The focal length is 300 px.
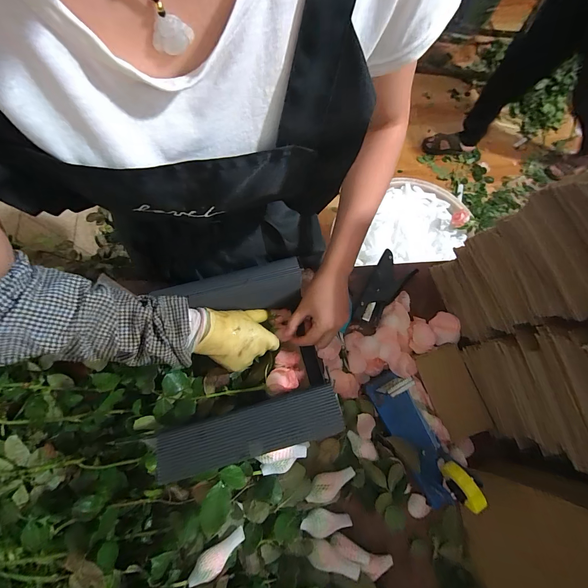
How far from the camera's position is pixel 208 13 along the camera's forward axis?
17.2 cm

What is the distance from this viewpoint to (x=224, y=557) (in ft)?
1.263

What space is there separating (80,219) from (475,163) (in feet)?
6.821

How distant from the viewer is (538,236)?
353mm

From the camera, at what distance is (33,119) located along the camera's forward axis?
0.576 feet

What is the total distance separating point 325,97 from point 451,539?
2.000 feet

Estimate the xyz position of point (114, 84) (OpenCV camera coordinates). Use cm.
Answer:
(-11.0, -12.8, 18.1)

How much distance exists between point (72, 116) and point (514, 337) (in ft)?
1.753

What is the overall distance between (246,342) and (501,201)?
1735 mm

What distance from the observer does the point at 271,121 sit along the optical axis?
9.00 inches

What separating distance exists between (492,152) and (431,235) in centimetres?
104.7

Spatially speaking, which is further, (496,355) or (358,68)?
(496,355)

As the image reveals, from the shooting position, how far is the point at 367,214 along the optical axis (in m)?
0.437

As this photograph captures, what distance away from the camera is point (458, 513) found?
0.470 meters

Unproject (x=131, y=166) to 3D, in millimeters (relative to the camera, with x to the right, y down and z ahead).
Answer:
(-116, -91, 212)

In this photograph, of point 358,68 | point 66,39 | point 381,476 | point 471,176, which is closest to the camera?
point 66,39

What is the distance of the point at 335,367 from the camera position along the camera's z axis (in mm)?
535

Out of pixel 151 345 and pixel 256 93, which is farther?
pixel 151 345

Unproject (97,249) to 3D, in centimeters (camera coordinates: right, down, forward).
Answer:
(-97.6, -22.0, 147.2)

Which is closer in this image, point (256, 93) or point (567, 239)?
point (256, 93)

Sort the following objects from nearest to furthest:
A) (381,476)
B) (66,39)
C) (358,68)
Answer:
(66,39), (358,68), (381,476)

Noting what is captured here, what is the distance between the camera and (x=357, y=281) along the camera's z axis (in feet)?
1.868
